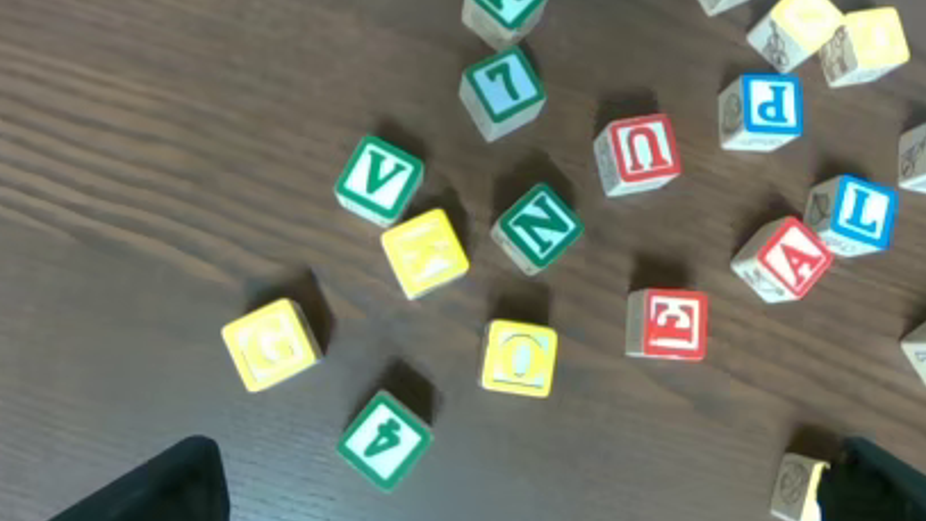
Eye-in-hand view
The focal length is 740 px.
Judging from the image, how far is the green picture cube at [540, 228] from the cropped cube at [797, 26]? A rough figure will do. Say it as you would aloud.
one hundred sixty-eight millimetres
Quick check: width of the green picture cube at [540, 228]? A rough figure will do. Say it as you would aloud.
thirty-five millimetres
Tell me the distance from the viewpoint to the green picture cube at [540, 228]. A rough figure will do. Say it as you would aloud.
three hundred thirty-two millimetres
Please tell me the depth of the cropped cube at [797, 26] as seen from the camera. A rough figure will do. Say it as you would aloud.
three hundred sixty-eight millimetres
